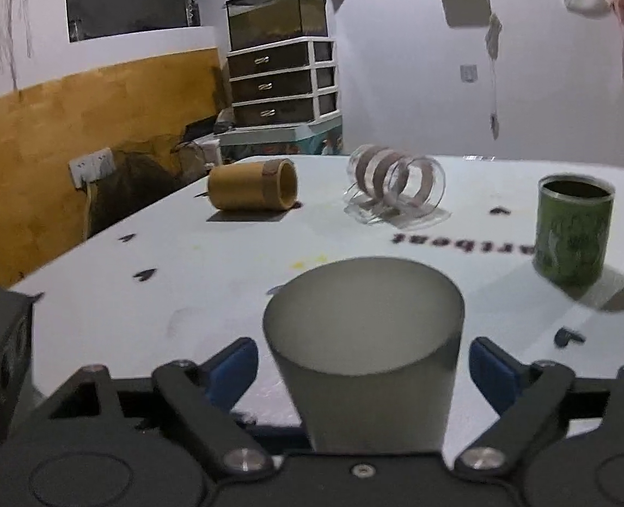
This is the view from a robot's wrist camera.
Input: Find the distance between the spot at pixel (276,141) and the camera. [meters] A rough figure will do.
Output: Depth: 1.23 m.
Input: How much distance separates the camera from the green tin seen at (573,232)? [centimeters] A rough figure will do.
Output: It's about 28 cm away.
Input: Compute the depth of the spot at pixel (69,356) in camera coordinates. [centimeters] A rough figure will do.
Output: Around 33 cm.
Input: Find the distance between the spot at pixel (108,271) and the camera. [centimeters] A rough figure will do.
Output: It's about 48 cm away.
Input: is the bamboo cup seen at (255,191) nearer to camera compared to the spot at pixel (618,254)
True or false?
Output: False
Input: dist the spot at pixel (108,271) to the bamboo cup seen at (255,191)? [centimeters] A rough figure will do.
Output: 23 cm or so.
